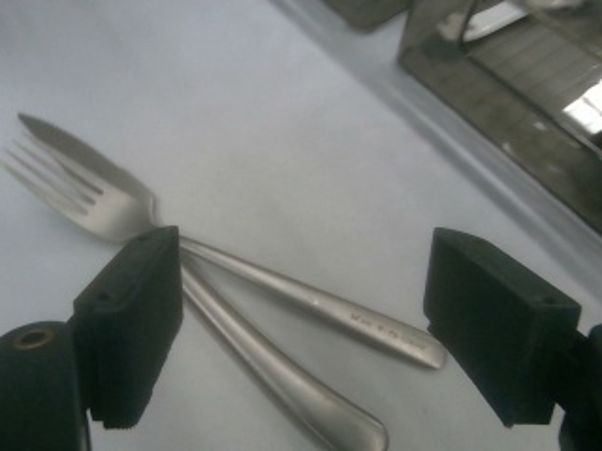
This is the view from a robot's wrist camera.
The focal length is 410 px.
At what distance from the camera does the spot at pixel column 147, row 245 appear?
8.6 cm
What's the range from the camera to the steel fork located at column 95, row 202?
17.3 cm
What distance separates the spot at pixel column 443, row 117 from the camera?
20.9 cm
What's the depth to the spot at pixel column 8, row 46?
22.6 cm
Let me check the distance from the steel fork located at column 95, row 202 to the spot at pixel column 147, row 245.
10.5 cm
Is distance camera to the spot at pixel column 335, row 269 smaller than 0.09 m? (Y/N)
N
